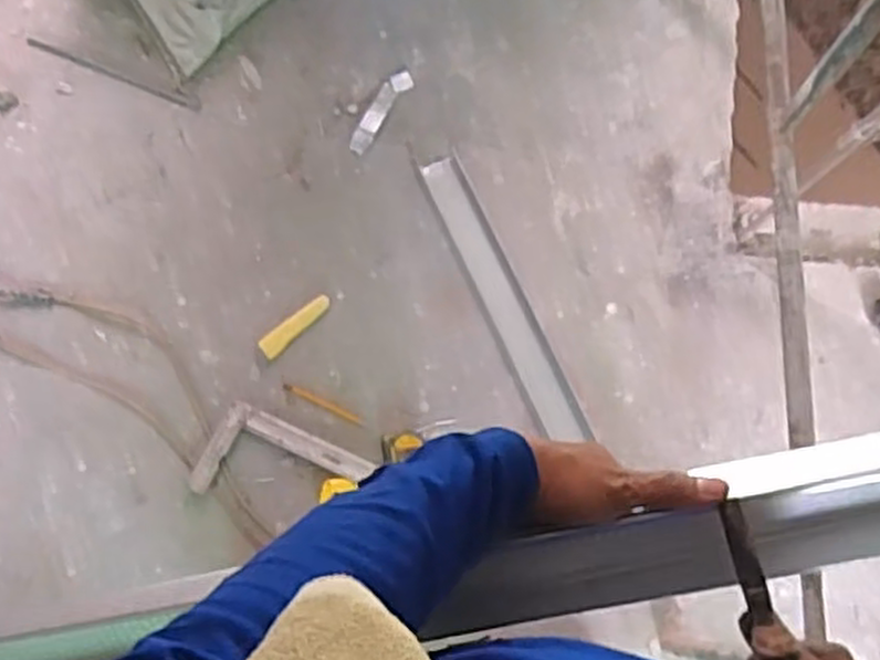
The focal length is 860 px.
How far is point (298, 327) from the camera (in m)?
1.351
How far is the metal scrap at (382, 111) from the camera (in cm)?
145.0
